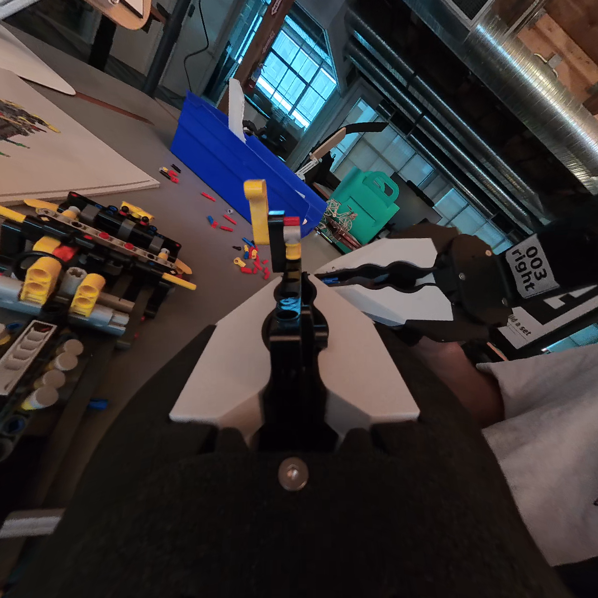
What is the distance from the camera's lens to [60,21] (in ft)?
8.81

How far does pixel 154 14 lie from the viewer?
149.0 centimetres

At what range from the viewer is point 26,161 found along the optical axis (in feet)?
0.71

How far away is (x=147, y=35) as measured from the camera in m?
3.44

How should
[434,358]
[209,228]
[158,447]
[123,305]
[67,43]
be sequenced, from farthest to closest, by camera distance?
[67,43] → [209,228] → [434,358] → [123,305] → [158,447]

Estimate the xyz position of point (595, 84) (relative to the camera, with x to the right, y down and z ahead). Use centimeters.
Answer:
(326.6, -236.7, 276.5)

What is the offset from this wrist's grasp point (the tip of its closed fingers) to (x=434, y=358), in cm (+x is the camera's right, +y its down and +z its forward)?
(14.7, 7.9, 12.0)

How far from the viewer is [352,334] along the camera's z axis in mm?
90

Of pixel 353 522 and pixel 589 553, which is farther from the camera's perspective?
pixel 589 553

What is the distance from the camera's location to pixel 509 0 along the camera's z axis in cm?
262.0

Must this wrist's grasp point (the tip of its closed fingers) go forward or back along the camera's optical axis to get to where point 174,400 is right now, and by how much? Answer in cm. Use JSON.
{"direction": "back", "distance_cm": 8.5}

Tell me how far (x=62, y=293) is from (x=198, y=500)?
0.12 meters

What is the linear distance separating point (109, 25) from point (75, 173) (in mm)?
2339

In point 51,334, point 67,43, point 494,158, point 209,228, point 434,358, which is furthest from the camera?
point 494,158

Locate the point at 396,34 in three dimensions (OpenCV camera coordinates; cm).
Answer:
(161.8, -439.3, 417.0)

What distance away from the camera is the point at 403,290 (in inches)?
6.59

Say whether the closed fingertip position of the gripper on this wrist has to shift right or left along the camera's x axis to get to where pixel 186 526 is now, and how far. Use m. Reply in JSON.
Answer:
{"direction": "left", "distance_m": 0.019}

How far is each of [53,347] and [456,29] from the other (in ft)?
13.04

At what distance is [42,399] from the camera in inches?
3.66

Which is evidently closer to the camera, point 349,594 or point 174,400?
point 349,594

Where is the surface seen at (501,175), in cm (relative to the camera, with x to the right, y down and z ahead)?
(361.2, -219.2, 446.5)

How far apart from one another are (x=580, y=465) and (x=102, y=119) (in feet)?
2.22

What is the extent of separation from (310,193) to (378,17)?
19.115 feet

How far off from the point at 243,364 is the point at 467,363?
300 millimetres

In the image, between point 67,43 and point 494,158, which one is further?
point 494,158

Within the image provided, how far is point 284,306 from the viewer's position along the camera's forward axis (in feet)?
0.26

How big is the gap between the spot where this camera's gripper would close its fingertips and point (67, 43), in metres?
4.10
